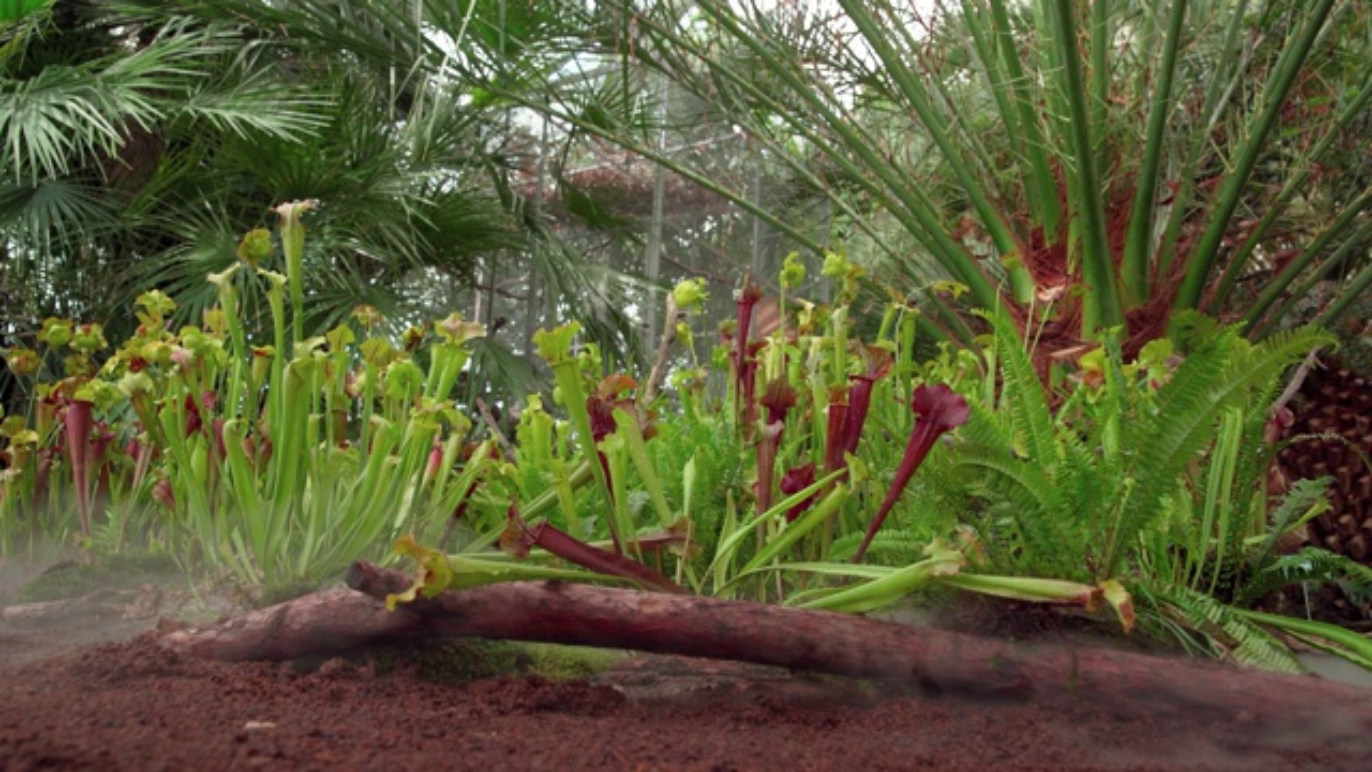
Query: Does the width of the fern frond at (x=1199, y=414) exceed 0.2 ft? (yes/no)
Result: Yes
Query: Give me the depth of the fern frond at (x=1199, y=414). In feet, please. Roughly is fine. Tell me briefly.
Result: It's about 8 ft away.
